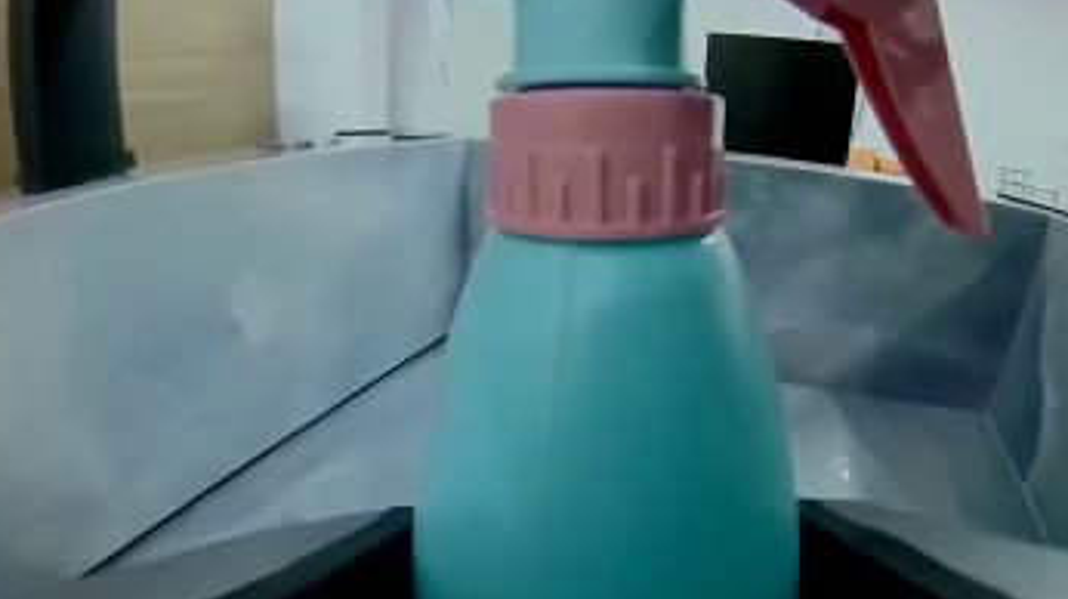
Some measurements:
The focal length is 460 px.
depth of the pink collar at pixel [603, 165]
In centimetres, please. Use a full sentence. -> Relative to the camera, the pink collar at pixel [603, 165] sits at a depth of 6.7 centimetres.
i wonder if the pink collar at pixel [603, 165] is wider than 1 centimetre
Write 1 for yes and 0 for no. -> 1
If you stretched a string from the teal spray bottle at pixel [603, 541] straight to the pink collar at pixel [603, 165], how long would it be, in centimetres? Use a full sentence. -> The distance from the teal spray bottle at pixel [603, 541] to the pink collar at pixel [603, 165] is 5.8 centimetres.
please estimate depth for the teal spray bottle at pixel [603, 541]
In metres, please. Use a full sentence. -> Relative to the camera, the teal spray bottle at pixel [603, 541] sits at a depth of 0.067 metres.
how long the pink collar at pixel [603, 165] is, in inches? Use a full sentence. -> The longest side of the pink collar at pixel [603, 165] is approximately 1.5 inches.
